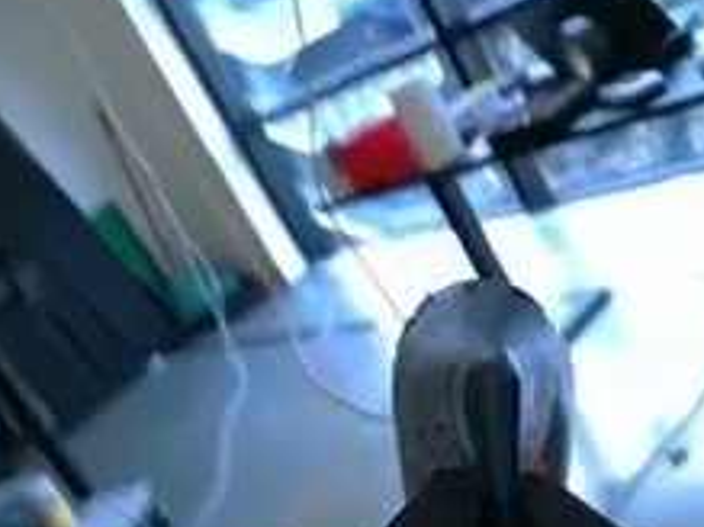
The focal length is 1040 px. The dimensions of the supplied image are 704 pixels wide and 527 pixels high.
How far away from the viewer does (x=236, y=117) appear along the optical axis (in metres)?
5.03

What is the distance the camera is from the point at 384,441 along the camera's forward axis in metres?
3.12

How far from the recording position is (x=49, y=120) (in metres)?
4.77

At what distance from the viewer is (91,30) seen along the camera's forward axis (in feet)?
16.13

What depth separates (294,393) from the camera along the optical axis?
3873 millimetres

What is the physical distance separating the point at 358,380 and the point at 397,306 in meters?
0.56

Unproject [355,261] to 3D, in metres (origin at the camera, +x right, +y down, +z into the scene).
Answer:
(0.018, -0.001, 4.912)

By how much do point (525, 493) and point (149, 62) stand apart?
511.3cm

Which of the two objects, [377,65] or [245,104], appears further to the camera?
[245,104]

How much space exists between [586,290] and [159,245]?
2.40m

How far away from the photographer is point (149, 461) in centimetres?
402.7

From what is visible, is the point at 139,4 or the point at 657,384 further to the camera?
the point at 139,4

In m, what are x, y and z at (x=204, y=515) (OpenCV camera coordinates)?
(-0.472, 0.809, 3.299)

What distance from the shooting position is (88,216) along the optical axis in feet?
16.40

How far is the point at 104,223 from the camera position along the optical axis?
500.2 centimetres

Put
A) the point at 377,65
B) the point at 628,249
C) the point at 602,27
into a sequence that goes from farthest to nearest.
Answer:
the point at 377,65 > the point at 628,249 > the point at 602,27

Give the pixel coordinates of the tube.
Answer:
[477, 374]

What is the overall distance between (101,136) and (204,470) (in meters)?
1.93
